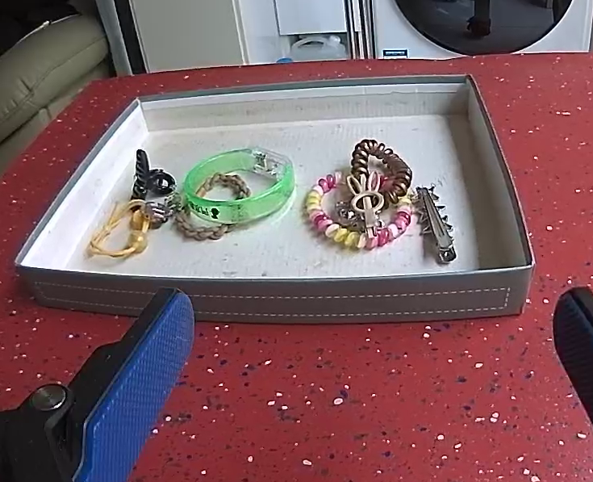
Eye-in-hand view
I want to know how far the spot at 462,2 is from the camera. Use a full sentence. From where the picture was taken, the spot at 462,2 is about 109.7 cm away.
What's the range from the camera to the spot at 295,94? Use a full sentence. The range from the camera to the spot at 295,94 is 39.2 cm.
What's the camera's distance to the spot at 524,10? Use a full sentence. The depth of the spot at 524,10 is 107.1 cm.
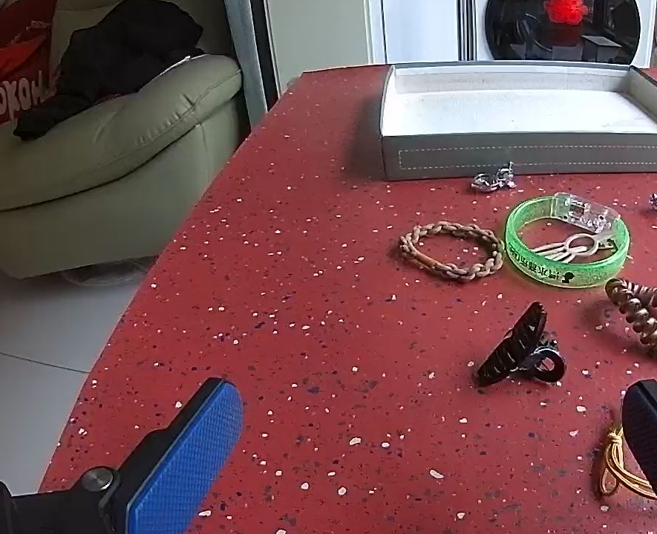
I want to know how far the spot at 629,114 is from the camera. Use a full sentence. From where the picture was taken, the spot at 629,114 is about 37.3 cm away.
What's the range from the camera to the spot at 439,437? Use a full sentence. The range from the camera to the spot at 439,437 is 17.4 cm.
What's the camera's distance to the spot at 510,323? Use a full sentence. The depth of the spot at 510,323 is 21.2 cm.
